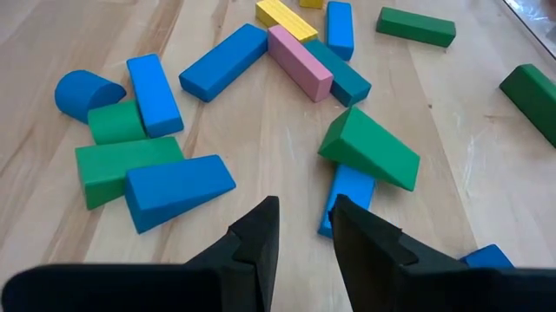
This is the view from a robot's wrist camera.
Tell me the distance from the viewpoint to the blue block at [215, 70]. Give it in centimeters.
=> 22.4
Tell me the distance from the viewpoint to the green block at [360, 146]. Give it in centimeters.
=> 17.0
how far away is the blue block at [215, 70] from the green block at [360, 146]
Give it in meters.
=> 0.130
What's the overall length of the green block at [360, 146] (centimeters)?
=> 6.3
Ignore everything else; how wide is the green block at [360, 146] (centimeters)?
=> 3.1
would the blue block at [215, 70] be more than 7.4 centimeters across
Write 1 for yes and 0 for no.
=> 0
